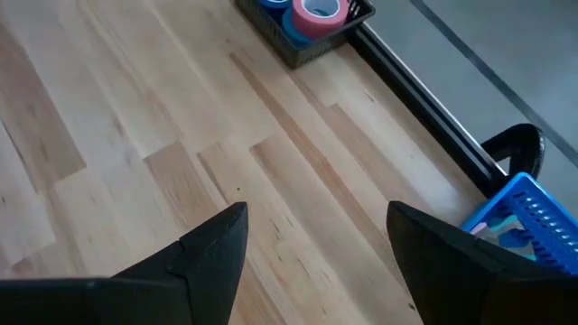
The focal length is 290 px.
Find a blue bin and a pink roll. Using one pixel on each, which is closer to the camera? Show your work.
Blue bin: at (522, 199), depth ≈ 27.2 cm
Pink roll: at (320, 14), depth ≈ 32.0 cm
Compare the depths: 27.2 < 32.0
Closer to the camera: blue bin
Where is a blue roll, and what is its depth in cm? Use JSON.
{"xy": [300, 41], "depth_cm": 32.6}
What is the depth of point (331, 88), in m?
0.338
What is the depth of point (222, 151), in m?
0.292
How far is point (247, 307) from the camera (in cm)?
24.5
